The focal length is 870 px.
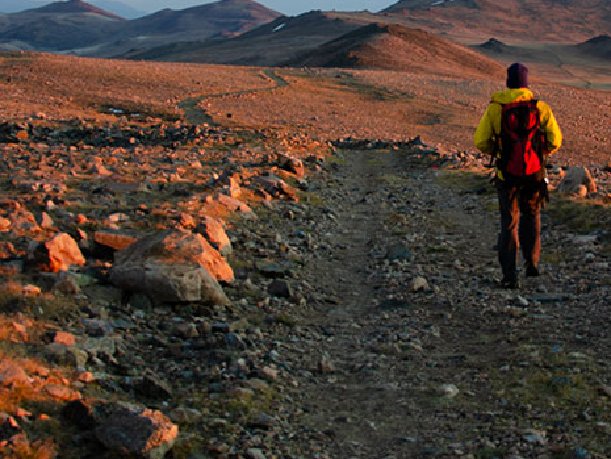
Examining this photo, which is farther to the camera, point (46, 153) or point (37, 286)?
point (46, 153)

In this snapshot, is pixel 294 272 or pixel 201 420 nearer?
pixel 201 420

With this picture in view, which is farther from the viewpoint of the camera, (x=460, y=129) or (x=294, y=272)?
(x=460, y=129)

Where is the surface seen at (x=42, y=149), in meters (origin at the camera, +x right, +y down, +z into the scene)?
(-5.96, -1.90, 20.71)

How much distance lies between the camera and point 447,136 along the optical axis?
125 ft

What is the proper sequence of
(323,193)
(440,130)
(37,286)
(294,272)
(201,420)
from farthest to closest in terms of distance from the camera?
(440,130) > (323,193) > (294,272) > (37,286) > (201,420)

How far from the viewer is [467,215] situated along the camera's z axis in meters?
17.6

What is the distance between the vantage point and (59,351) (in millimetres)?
8208

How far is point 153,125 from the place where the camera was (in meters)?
29.2

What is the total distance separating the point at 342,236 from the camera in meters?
15.9

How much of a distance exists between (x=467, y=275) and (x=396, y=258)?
1.47 metres

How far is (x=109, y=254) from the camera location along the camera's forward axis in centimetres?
1129

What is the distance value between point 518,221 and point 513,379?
220 inches

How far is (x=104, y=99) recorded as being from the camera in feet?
134

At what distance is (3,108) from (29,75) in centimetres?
1309

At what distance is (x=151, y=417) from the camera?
7044 mm

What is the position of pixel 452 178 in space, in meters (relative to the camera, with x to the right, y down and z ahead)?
(3.87, -1.34, 22.24)

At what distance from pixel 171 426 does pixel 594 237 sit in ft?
32.3

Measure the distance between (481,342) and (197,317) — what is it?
325 cm

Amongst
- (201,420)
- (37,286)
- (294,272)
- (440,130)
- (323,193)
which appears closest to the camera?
(201,420)

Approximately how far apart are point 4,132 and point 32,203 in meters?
11.9

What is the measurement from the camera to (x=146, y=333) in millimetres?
9381

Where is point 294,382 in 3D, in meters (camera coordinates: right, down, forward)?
(-0.07, 1.49, 8.83)
